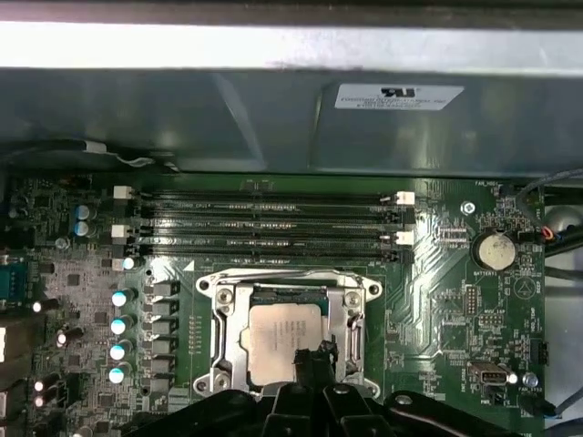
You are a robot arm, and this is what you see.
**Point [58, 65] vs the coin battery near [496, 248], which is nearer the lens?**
It's point [58, 65].

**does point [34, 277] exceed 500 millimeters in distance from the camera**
no

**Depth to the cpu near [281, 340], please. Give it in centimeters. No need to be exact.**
19 centimeters.

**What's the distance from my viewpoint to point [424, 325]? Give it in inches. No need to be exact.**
Roughly 8 inches.

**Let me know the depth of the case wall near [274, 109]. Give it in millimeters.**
Roughly 107 millimeters.

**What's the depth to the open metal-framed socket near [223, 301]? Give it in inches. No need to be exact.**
Somewhere near 8 inches.

